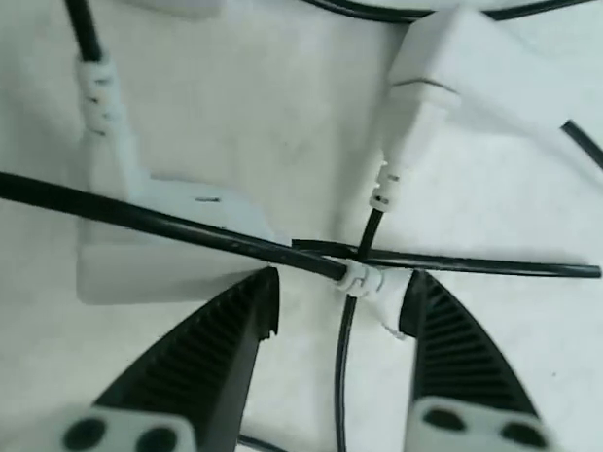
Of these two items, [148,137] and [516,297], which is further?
[516,297]

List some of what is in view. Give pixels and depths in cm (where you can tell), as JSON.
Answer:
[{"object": "white outlet block", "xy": [155, 243]}, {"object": "white plug", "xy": [424, 86], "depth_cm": 12.6}]

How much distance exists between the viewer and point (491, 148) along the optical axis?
0.496 feet

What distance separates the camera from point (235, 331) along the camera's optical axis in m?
0.105

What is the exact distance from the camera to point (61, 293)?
0.128 metres

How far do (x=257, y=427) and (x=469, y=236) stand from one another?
9.8 cm

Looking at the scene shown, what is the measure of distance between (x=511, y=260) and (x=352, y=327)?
0.063m

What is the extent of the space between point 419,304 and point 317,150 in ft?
0.188

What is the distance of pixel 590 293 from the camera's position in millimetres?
169

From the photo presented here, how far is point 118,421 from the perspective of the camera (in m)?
0.074

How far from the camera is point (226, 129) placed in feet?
0.431

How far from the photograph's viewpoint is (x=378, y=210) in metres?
0.137

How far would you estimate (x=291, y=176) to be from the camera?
137mm

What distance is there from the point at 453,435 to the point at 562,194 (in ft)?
0.400

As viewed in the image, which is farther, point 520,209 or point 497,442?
point 520,209

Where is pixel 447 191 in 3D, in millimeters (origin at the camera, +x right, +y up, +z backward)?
(50, 12, -150)

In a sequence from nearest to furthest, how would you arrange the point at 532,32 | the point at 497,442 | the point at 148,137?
the point at 497,442 → the point at 148,137 → the point at 532,32

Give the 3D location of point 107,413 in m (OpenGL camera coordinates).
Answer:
(-0.033, -0.032, -0.076)
